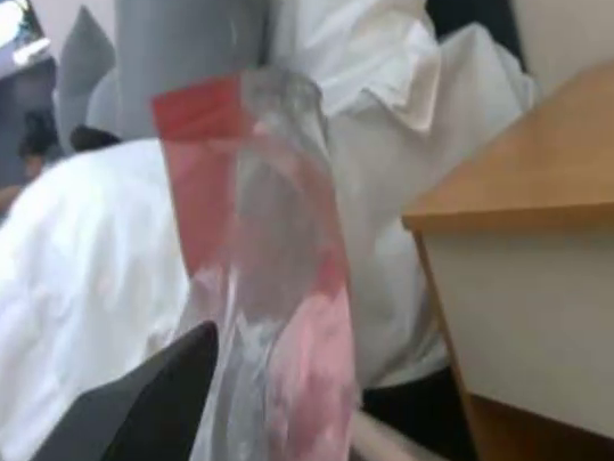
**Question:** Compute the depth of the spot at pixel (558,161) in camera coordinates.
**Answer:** Around 425 millimeters.

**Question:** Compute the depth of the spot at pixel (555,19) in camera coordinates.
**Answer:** Around 699 millimeters.

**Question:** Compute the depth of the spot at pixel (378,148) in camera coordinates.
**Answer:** Around 636 millimeters.

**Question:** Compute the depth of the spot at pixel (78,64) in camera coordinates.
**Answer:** Around 1366 millimeters.

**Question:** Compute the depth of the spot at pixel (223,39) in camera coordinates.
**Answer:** Around 680 millimeters.

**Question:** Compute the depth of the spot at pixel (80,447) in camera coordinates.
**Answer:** Around 90 millimeters.

